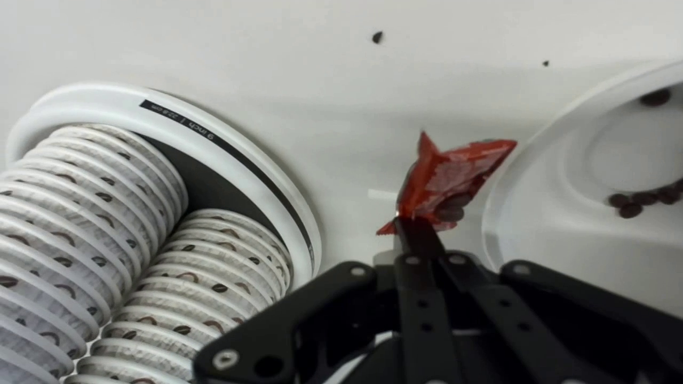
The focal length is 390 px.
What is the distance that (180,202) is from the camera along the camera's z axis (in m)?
0.258

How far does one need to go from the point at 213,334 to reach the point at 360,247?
12.5 centimetres

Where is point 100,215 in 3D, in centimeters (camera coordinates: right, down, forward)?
(-12.5, 1.1, 20.2)

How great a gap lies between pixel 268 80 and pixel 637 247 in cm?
23.6

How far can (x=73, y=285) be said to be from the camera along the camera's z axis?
0.185 metres

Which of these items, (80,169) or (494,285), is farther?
(80,169)

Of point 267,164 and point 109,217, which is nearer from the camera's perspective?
point 109,217

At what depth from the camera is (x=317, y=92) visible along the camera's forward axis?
0.700ft

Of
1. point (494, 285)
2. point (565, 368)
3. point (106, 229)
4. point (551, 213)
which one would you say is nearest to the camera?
point (565, 368)

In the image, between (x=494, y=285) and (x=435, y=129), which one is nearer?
(x=494, y=285)

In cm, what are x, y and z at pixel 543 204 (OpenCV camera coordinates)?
(11.6, 0.6, 22.8)

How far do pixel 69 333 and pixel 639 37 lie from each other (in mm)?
281

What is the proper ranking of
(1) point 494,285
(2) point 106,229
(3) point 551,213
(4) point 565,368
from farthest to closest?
(3) point 551,213 > (2) point 106,229 > (1) point 494,285 > (4) point 565,368

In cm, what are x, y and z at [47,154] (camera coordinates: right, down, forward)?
(-15.9, -2.2, 21.0)

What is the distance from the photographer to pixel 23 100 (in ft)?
0.891

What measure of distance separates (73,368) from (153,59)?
167 mm

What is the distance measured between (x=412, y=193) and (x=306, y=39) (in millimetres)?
98

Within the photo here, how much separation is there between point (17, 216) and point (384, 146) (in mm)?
184

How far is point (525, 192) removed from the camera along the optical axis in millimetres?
224

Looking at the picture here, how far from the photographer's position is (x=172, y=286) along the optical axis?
0.730 feet

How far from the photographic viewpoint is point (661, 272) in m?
0.239

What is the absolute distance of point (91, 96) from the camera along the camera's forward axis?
0.221 metres

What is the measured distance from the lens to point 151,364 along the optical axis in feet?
0.632
